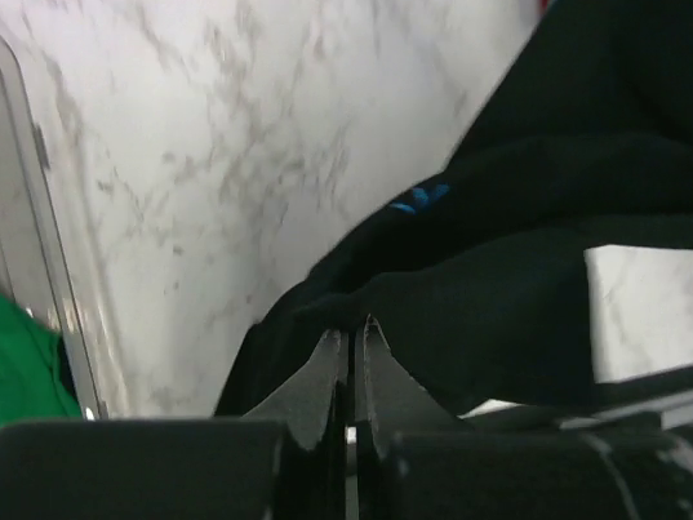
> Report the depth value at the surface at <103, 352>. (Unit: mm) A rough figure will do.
467 mm
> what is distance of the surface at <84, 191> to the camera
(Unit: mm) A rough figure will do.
471 mm
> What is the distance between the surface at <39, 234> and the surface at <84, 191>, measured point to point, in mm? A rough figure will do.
54 mm
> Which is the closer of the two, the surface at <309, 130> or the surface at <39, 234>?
the surface at <39, 234>
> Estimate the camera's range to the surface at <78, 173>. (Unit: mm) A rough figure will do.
471 mm
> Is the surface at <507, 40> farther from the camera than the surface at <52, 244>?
yes
